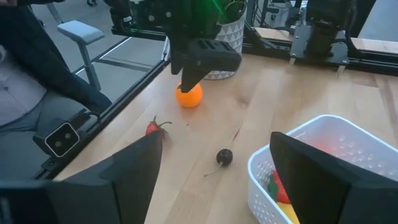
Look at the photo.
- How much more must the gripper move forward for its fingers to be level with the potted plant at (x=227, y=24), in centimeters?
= 32.6
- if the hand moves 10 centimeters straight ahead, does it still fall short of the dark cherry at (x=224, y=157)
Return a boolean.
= true
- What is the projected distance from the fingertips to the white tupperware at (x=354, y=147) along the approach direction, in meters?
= 0.115
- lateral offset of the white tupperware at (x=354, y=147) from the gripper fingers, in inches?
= right 7.1
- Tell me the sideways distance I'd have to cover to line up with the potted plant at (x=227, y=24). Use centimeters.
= right 4.5
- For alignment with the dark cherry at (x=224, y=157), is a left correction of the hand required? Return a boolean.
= false
